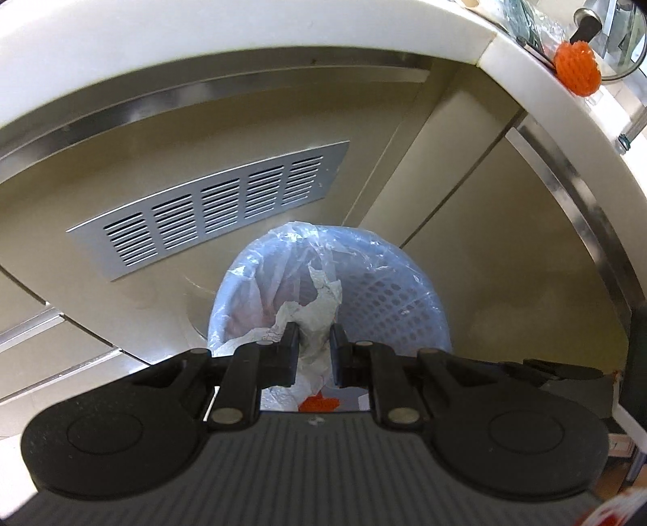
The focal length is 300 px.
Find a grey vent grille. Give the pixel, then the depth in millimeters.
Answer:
(214, 206), 224 millimeters

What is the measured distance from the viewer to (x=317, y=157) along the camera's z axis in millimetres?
242

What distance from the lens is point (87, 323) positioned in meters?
0.240

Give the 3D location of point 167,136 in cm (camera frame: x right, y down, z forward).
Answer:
(-8.1, -6.6, 14.3)

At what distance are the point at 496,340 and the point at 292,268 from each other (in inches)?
9.93

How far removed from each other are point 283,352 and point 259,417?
0.162ft

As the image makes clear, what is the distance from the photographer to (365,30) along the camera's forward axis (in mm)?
120

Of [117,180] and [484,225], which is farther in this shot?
[484,225]

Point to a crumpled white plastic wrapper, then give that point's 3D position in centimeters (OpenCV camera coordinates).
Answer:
(313, 320), at (-0.1, 3.3, 15.8)

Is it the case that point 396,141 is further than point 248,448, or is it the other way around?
point 396,141

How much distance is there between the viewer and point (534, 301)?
0.799ft

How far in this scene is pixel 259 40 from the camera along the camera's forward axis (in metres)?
0.101

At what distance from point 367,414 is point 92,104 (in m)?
0.154

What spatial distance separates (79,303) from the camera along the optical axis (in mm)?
209

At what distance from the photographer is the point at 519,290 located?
0.256 metres

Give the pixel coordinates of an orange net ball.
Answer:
(576,73)

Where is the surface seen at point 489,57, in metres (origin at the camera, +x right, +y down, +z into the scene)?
(0.138, -0.159, 0.172)

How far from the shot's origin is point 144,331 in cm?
33.4

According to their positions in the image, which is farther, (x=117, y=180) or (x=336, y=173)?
(x=336, y=173)

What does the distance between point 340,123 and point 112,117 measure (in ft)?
0.535
